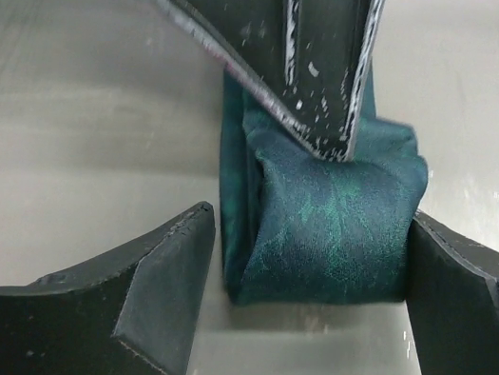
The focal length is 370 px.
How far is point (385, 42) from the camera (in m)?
0.191
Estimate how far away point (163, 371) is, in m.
0.098
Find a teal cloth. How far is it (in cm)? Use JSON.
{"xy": [315, 229], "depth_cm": 11.2}
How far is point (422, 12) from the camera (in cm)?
20.0
